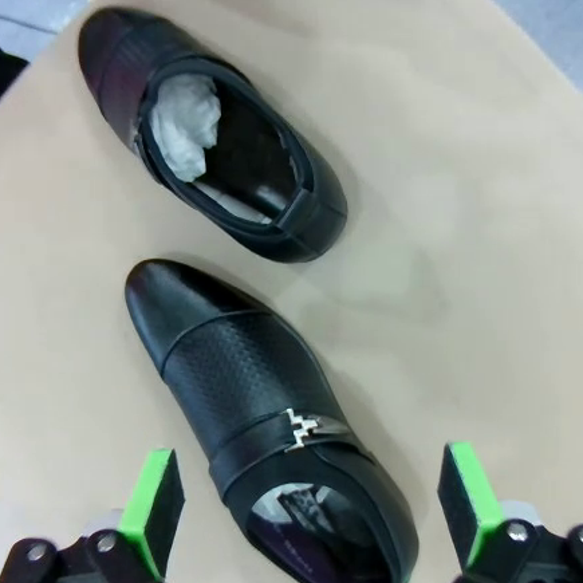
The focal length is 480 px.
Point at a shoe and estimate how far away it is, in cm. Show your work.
Position in the image: (335, 546)
Opposite edges: (209, 467), (331, 391)
Size in pixels = sqrt((331 - 209)^2 + (467 - 391)^2) = 144 px
True size ≈ 9.0 cm
Depth = focal length * true size / size in pixels = 480 * 9.0 / 144 = 30.0 cm
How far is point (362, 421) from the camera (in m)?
0.331
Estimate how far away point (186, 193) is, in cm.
25.7
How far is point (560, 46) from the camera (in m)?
1.051
